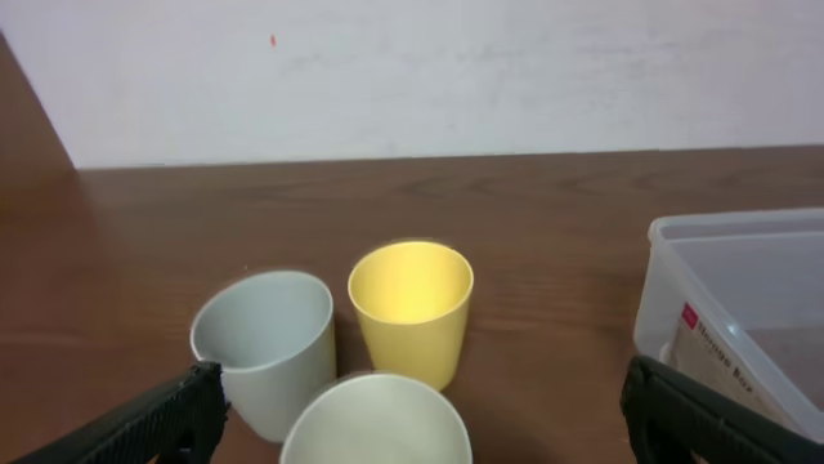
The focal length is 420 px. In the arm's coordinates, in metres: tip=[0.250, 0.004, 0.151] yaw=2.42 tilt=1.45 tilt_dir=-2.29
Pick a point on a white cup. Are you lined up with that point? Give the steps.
White cup: at (379, 419)
Where the gripper would land if it went straight down: below the image
Gap right in the image ≈ -0.018 m
Gap up in the image ≈ 0.063 m
Image right, in the arm's axes = (cos(yaw), sin(yaw)) = (cos(2.42), sin(2.42)) = (-0.751, 0.661)
Image up, in the arm's axes = (-sin(yaw), cos(yaw)) = (-0.661, -0.751)
Move = gap right × image right + gap up × image up = -0.018 × (-0.751, 0.661) + 0.063 × (-0.661, -0.751) = (-0.028, -0.059) m
Goal = tip + move = (0.250, 0.004) + (-0.028, -0.059) = (0.222, -0.055) m
Distance to move = √((-0.028)² + (-0.059)²) = 0.065 m
Lined up (within 0.02 m)? 0.065 ≥ 0.02, so no
